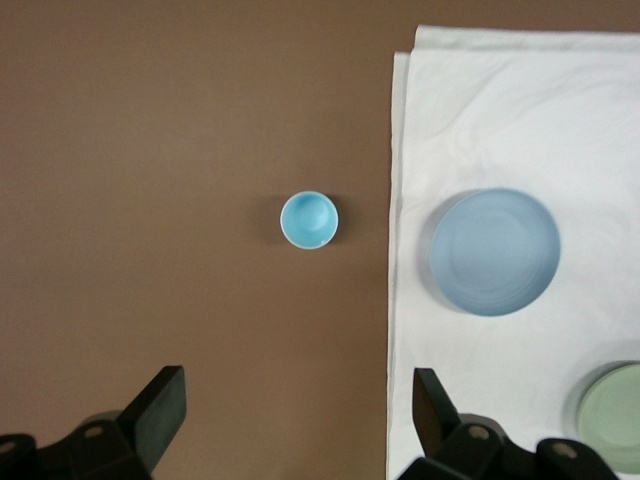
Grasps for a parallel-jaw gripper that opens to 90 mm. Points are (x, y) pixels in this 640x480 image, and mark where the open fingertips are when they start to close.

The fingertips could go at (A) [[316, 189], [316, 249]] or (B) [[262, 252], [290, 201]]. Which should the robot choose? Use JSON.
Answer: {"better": "A", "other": "finger_hits_object"}

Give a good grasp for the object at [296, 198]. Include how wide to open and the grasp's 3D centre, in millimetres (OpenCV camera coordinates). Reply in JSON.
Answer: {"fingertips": [[279, 221], [340, 220]], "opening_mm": 90, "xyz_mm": [-20, -34, 576]}

